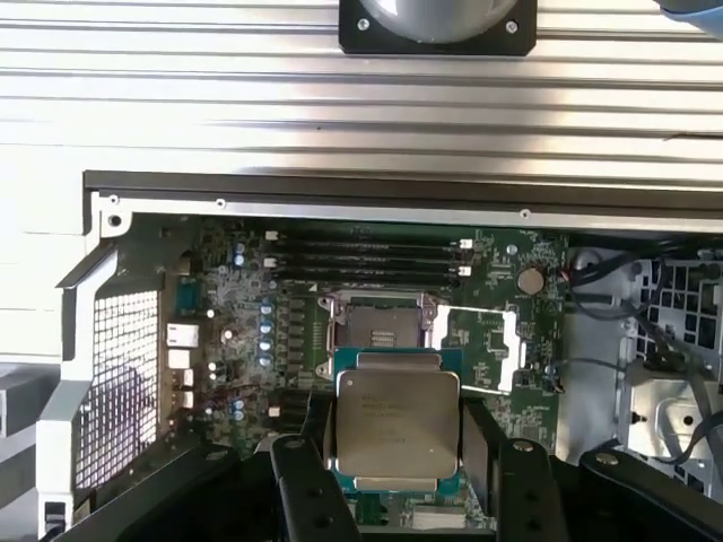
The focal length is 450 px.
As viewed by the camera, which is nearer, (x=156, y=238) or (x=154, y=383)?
(x=156, y=238)

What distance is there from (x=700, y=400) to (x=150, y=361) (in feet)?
1.160

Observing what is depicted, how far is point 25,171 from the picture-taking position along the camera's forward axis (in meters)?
0.205

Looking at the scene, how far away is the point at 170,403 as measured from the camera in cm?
33.8

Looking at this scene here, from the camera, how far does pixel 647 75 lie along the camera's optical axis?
0.642 feet

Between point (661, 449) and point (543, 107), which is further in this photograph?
point (661, 449)

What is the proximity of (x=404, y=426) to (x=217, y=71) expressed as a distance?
172mm

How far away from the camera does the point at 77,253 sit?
0.208 m

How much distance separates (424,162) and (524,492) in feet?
0.483

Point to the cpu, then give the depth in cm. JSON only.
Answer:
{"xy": [398, 426], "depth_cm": 15.7}

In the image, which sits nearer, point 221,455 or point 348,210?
point 221,455

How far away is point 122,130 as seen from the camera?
0.665ft

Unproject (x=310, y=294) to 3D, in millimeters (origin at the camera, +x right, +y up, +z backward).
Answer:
(-42, -14, -355)

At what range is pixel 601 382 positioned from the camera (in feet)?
1.216

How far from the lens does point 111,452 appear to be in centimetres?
26.0

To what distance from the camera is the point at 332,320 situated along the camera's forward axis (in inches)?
13.87

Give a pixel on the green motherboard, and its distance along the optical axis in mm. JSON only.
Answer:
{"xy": [243, 326], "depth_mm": 357}

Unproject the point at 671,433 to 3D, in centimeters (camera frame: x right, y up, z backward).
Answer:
(19.1, -9.7, -27.3)

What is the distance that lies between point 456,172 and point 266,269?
0.197 metres
